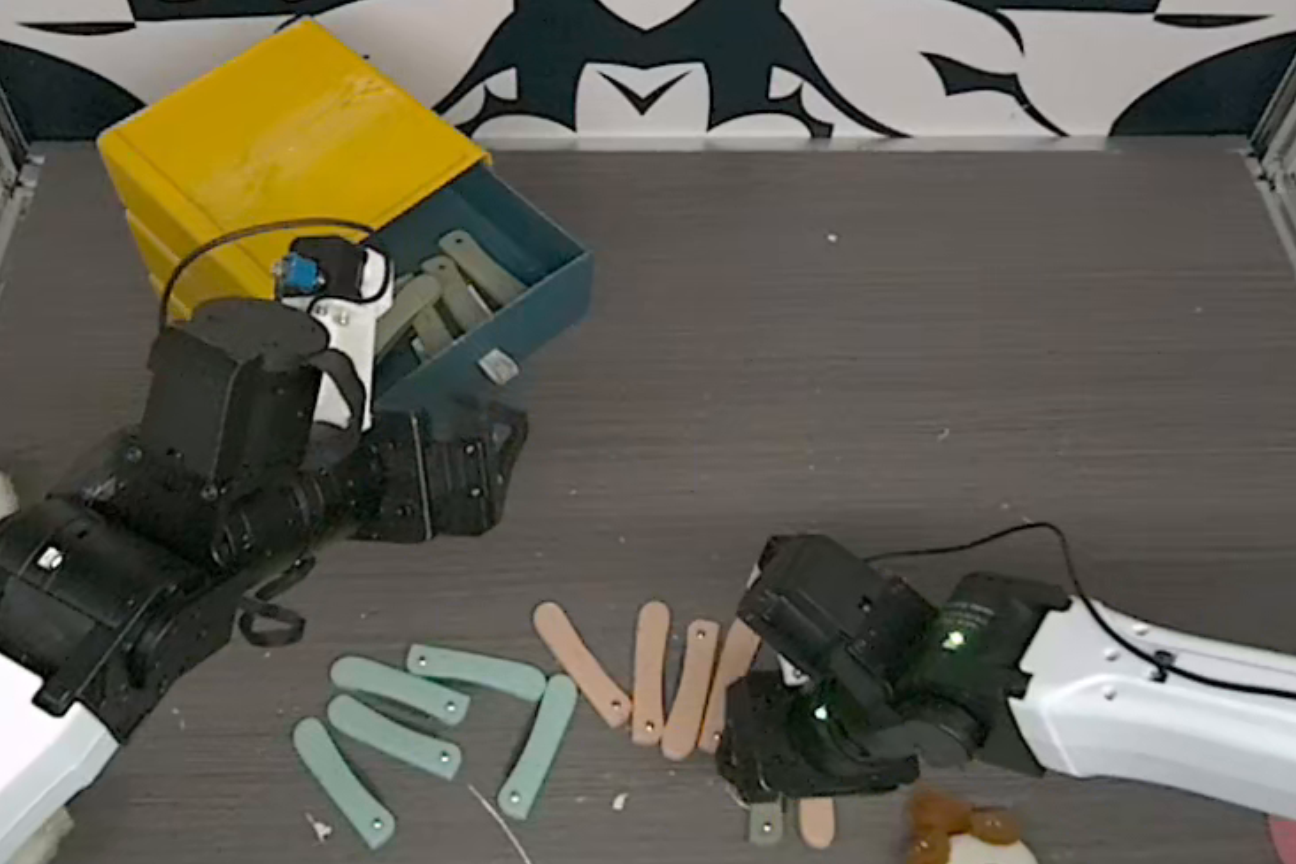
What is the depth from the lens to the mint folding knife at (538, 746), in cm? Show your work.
Actual span ≈ 9.7 cm
Edge pixels: (508, 817), (569, 675)
Apparent span = sqrt((569 - 508)^2 + (817 - 675)^2) = 155 px
Focal length ≈ 1340 px
Distance from the camera = focal length * actual span / apparent span = 1340 * 9.7 / 155 = 83.9 cm
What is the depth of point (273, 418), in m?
0.538
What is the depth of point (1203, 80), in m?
1.213
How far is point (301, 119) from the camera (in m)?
0.939
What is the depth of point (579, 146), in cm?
127.4
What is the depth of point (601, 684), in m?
0.904
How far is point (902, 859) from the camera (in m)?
0.837
